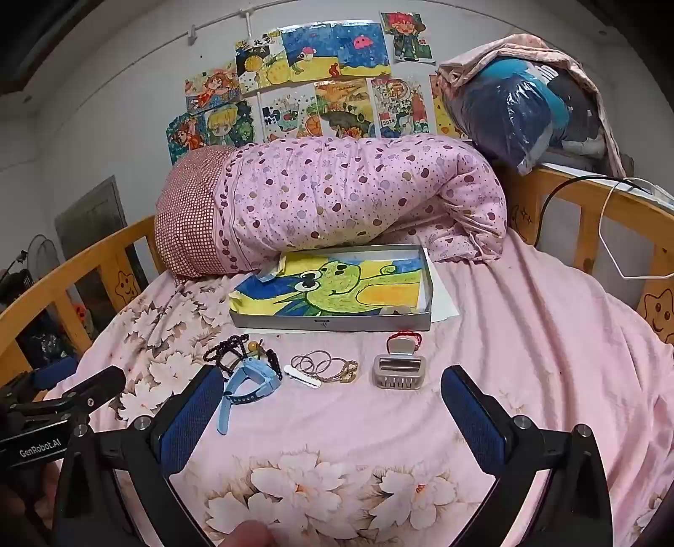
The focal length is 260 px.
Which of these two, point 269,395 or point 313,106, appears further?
point 313,106

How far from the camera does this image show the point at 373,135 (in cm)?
108.4

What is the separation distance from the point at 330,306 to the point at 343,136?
100.0 centimetres

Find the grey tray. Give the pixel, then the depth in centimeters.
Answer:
(333,324), 39.6 centimeters

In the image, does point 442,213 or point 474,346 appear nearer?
point 474,346

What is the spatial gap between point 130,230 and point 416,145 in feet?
2.685

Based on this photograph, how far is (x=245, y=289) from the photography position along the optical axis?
50.8 cm

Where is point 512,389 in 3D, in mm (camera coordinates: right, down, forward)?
(205, 110, 228)

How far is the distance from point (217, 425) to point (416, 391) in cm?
24.3

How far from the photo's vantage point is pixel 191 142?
40.61 inches

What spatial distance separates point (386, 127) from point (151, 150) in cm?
127.6

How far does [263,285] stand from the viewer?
559 mm

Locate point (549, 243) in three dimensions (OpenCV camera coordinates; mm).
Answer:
(472, -108, 409)

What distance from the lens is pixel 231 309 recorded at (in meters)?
0.450

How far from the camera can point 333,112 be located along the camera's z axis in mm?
1022

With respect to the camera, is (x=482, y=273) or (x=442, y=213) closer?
(x=482, y=273)

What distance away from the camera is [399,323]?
368 mm

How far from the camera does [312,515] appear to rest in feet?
0.546

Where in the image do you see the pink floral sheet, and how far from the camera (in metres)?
[527,337], 0.277 metres
